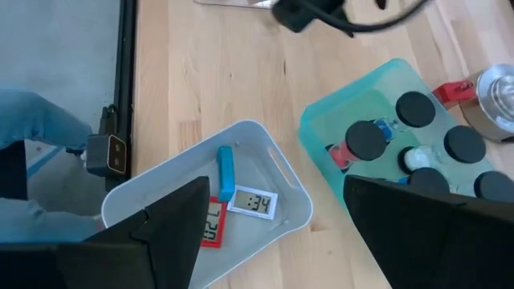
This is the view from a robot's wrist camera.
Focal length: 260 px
Operator: Distance the end effector must still advance to come level with the pale tray at (274, 165)?
Robot: 207 mm
